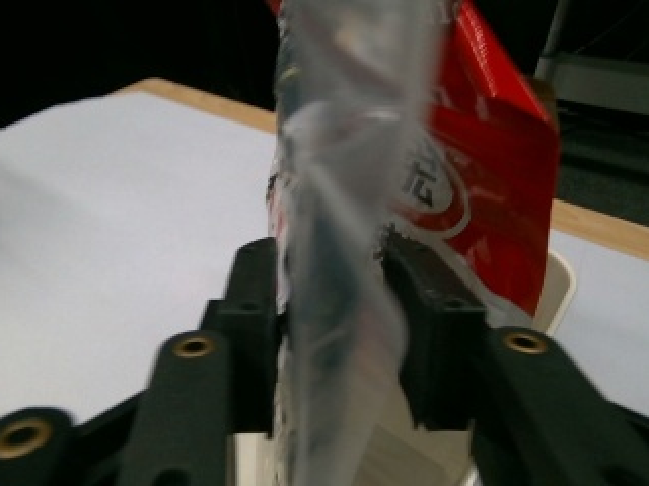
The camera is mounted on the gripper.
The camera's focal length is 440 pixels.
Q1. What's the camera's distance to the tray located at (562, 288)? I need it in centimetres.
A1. The tray located at (562, 288) sits about 21.8 centimetres away.

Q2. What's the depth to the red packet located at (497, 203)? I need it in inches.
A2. It's about 5.7 inches away.

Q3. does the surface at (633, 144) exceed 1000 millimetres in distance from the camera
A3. Yes.

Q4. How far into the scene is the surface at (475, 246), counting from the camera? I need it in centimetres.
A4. About 15.7 centimetres from the camera.

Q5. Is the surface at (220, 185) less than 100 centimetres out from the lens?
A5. Yes.

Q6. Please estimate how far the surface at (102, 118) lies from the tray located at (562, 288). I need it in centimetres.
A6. 59.7 centimetres

